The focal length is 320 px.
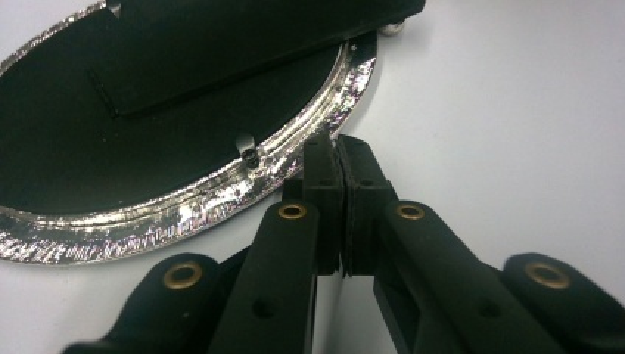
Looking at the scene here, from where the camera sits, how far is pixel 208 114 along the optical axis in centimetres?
11.4

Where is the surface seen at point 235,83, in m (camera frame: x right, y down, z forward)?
(-0.030, -0.036, 0.122)

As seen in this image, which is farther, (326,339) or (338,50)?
(338,50)

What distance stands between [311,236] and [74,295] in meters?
0.083

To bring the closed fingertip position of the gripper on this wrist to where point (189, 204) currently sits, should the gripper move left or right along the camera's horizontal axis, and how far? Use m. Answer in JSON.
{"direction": "left", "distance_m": 0.042}

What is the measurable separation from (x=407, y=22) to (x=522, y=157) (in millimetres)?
81

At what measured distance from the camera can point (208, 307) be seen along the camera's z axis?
0.180ft

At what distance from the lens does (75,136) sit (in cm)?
11.0

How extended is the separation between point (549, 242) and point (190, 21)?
166 millimetres

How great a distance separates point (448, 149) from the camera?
12.0cm

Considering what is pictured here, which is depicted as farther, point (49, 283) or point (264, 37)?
point (264, 37)

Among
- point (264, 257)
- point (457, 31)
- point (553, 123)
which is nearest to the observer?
point (264, 257)

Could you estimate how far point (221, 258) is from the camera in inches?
3.67

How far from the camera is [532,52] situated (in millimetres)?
143

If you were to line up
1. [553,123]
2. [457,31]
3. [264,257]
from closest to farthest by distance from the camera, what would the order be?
[264,257] → [553,123] → [457,31]

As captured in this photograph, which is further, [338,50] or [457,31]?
[457,31]

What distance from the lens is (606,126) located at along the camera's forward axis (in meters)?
0.124

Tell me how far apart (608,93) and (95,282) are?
205mm

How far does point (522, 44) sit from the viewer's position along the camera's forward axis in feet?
0.477

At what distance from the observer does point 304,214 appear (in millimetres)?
72

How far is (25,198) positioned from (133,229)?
3.8 cm

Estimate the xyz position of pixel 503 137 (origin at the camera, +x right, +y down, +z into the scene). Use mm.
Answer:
(73, -15, 122)

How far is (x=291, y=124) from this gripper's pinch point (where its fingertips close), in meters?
0.018

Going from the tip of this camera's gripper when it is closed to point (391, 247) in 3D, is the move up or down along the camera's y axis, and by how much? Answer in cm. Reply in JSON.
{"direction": "down", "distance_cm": 2.0}

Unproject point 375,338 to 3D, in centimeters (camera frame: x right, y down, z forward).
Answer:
(1.8, 4.6, 9.2)

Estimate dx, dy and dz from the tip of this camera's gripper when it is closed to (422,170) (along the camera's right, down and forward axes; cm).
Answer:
(3.5, 0.2, 0.9)

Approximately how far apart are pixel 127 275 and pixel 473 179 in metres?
0.119
